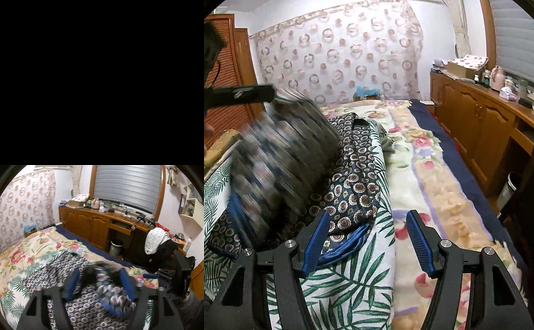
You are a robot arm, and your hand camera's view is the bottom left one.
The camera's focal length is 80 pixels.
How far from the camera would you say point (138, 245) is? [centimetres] From where the picture was taken, point (138, 245) is about 65.8cm away.
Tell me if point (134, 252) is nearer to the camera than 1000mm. yes
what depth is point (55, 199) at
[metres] The camera sees point (55, 199) at a depth of 1.419m.
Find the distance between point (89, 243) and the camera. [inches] From the viewpoint of this photo, point (89, 243) is 35.5in away.
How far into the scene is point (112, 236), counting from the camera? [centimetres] Point (112, 236) is at a depth of 142.2cm.
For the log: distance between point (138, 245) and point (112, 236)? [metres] A straight line from point (138, 245) to point (112, 236) would be 0.805m long.
